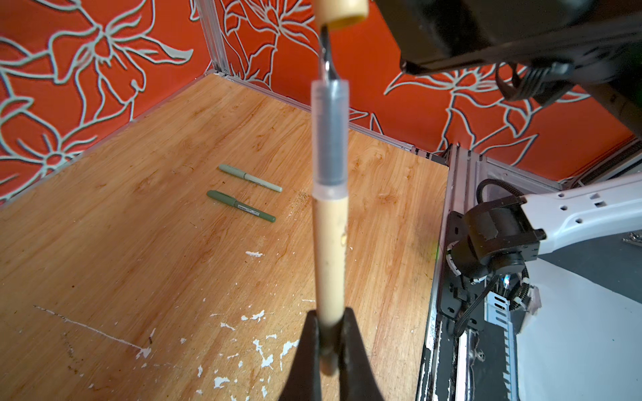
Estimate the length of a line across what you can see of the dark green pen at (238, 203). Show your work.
Real size ~ 14.3 cm
Endpoints: (207, 191), (275, 219)
Apparent size = sqrt((275 - 207)**2 + (219 - 191)**2) = 74 px
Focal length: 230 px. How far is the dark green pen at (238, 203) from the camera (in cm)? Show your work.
Depth = focal length * real size / apparent size = 230 * 14.3 / 74 = 44.4 cm
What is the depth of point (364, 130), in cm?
66.2
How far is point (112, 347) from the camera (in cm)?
29.3
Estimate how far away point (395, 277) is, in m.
0.384
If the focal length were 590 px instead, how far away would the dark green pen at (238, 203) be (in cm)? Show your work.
Depth = focal length * real size / apparent size = 590 * 14.3 / 74 = 114.0 cm
